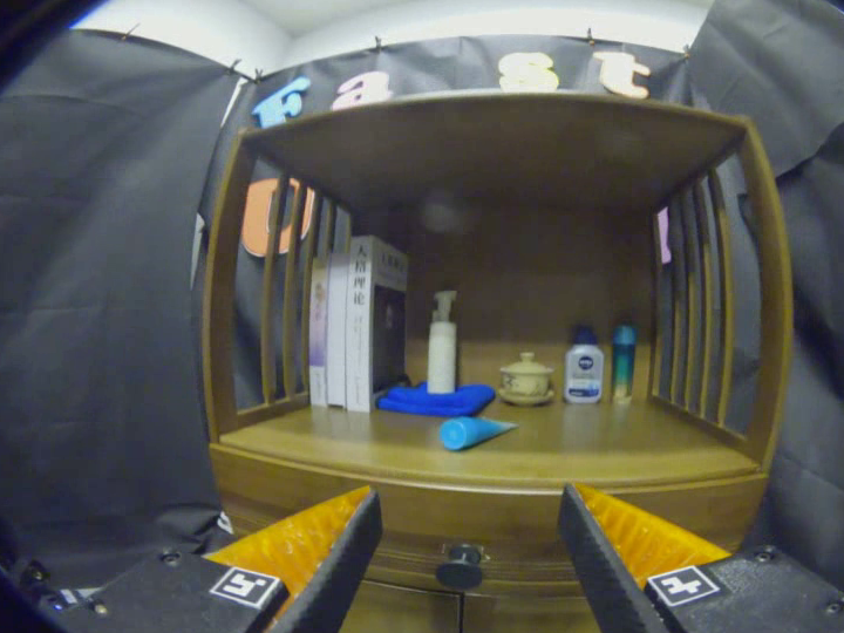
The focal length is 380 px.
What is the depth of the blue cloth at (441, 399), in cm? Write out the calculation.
True size ≈ 15.7 cm
Edge pixels: (380, 397), (490, 401)
Size in pixels = √((490 - 380)² + (401 - 397)²) = 110 px
Depth = focal length · true size / size in pixels = 380 · 15.7 / 110 = 54.2 cm
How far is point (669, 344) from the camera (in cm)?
54.0
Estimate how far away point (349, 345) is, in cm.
49.9
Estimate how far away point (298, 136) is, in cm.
34.5
